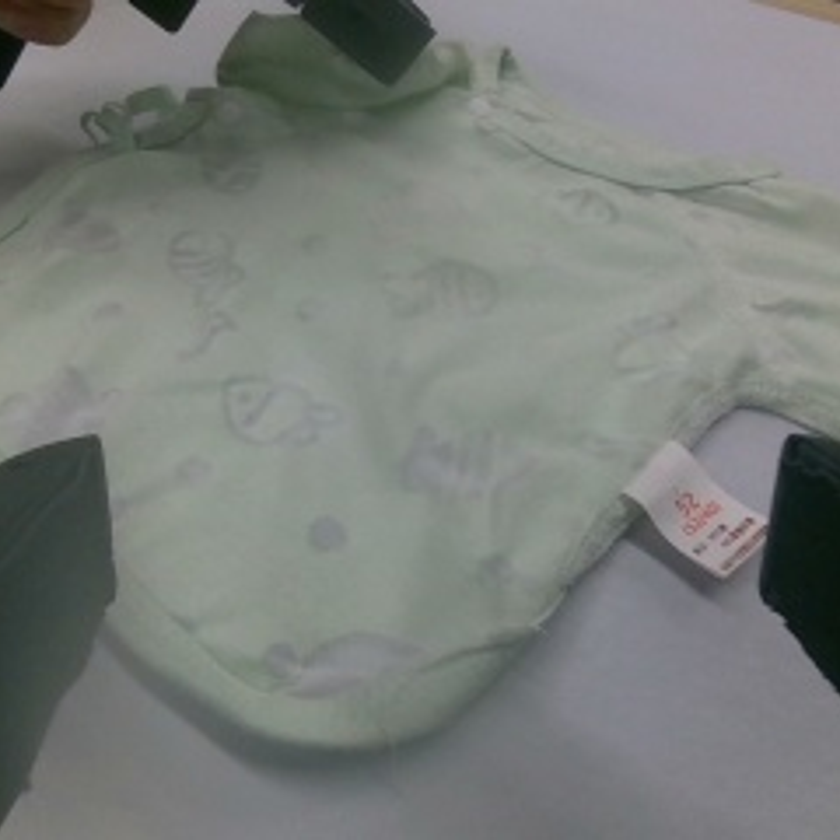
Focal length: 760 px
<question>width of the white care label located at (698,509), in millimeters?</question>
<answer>27</answer>
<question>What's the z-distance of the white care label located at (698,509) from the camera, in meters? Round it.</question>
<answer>0.16</answer>
